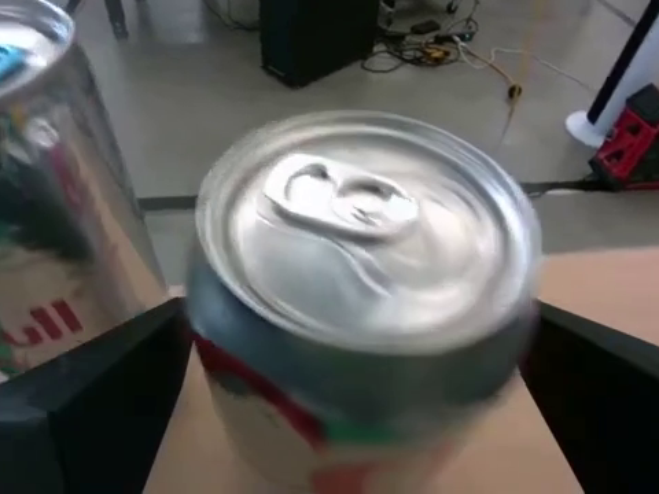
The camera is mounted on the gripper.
the silver canned beverage at pixel column 364, row 275 depth estimate - 8 cm
Euclidean distance the silver canned beverage at pixel column 364, row 275 to the spot at column 192, row 468 - 12 cm
nearest to cam (the spot at column 305, row 347|the spot at column 361, row 69) - the spot at column 305, row 347
camera depth of the spot at column 301, row 98 - 221 cm
depth at the spot at column 427, row 253 - 8 cm
the spot at column 192, row 468 z-depth - 16 cm
